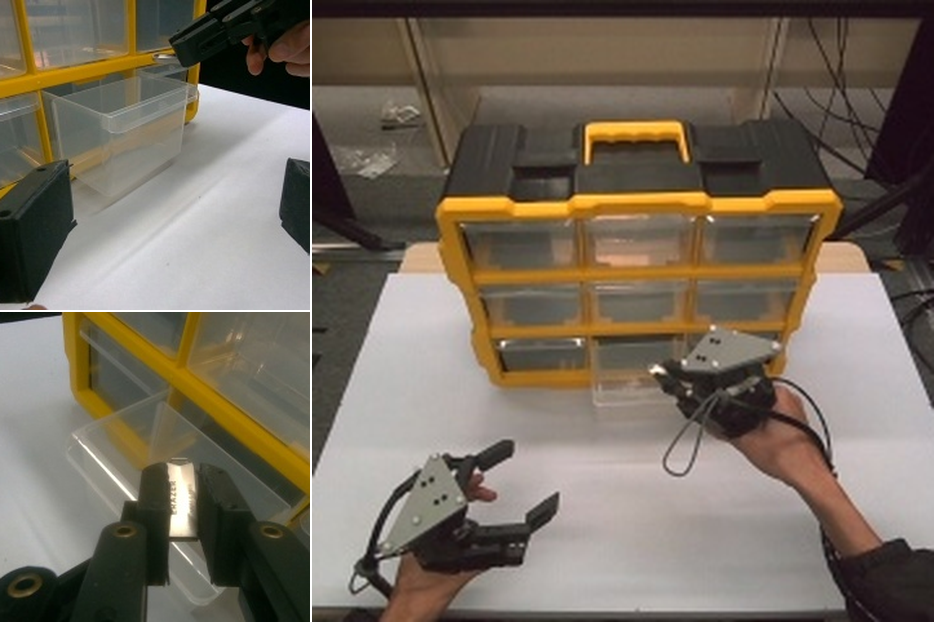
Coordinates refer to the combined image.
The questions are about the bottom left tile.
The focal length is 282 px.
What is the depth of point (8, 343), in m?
0.380
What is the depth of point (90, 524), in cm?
24.1
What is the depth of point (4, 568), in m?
0.207
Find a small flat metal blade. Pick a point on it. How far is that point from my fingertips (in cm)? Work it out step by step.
Where the fingertips would meet: at (179, 483), depth ≈ 11.2 cm
Small flat metal blade: at (182, 506), depth ≈ 9.2 cm
Forward = object depth - fingertip depth = 9.2 - 11.2 = -2.0 cm
Right of the fingertips ≈ 0.0 cm
Down from the fingertips ≈ 0.6 cm
Straight-line distance = √(forward² + right² + down²) = √((-2.0)² + 0.0² + 0.6²) = 2.1 cm
